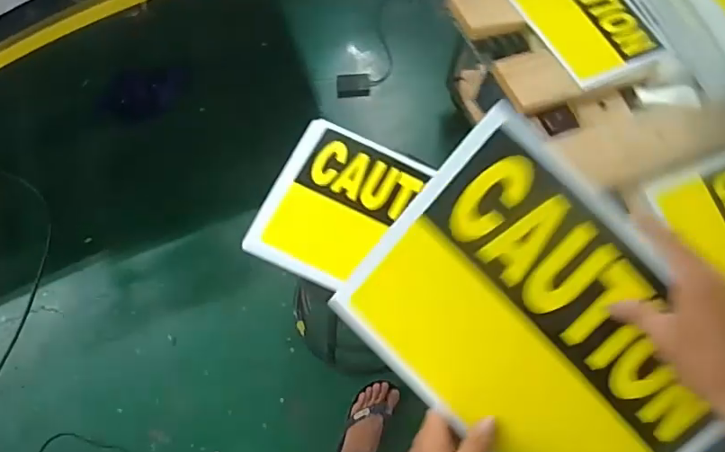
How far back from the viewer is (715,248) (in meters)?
0.71

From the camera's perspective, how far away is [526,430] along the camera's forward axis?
466mm

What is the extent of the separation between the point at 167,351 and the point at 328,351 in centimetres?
46.8

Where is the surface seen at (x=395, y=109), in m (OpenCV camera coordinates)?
(0.100, -0.375, 1.742)

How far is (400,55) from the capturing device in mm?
1768

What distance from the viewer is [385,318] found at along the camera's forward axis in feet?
1.72

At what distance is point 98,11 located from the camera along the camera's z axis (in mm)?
950

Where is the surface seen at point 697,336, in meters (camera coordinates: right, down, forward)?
(0.243, 0.072, 0.343)

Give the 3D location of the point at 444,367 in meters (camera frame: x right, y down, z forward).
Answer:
(0.077, 0.132, 0.501)

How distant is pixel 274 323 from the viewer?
1.50 metres

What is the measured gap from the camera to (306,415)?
142.2cm

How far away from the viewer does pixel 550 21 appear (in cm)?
87.7

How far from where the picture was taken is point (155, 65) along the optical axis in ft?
5.79
